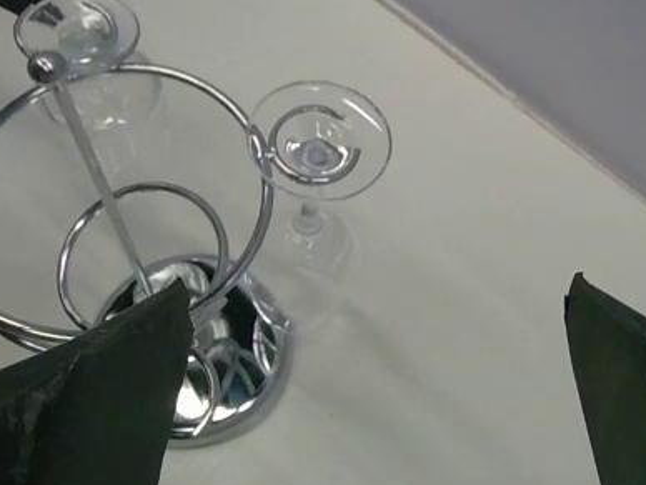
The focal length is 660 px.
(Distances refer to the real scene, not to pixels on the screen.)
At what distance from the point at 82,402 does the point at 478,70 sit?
62.6 centimetres

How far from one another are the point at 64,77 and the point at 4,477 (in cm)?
27.9

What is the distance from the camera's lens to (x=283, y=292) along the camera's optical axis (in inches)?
21.24

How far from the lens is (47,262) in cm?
54.3

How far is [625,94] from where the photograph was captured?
0.55 m

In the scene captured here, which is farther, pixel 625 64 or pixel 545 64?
pixel 545 64

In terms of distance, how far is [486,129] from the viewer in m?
0.63

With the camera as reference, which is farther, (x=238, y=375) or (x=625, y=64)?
(x=625, y=64)

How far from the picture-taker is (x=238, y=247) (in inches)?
21.90

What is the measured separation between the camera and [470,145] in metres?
0.62

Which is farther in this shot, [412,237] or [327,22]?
[327,22]

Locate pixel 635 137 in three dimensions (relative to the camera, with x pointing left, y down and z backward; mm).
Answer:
(-288, -97, -570)

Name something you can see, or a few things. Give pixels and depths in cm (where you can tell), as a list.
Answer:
- rack [110,214]: 33.0 cm
- back glass [318,149]

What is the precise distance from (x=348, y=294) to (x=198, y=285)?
0.388 ft

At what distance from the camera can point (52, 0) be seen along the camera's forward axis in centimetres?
35.3

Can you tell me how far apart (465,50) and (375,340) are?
333 millimetres

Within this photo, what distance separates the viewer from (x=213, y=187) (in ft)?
1.91

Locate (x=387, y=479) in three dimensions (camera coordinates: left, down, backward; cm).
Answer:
(-4.7, 17.0, -47.5)
